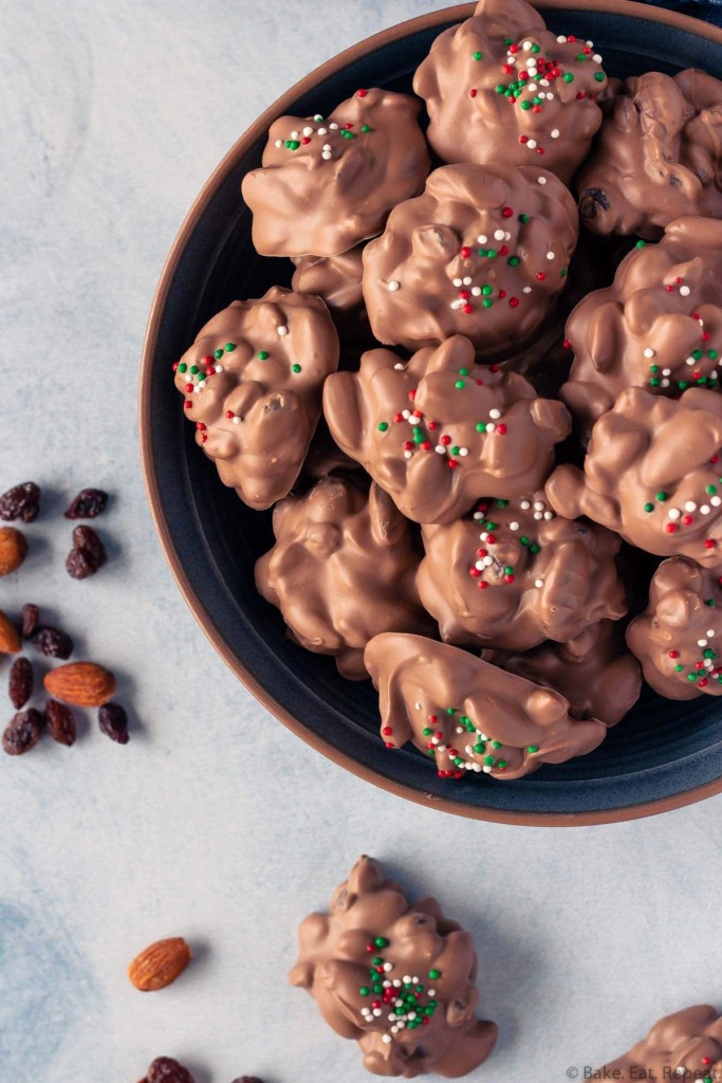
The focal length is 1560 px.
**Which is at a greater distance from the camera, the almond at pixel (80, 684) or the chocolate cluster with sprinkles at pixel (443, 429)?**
The almond

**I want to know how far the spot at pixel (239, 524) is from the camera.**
477 mm

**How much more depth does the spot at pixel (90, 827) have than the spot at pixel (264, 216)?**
115 mm

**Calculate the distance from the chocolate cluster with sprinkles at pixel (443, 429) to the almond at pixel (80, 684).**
188 mm

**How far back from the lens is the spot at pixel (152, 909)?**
541 mm

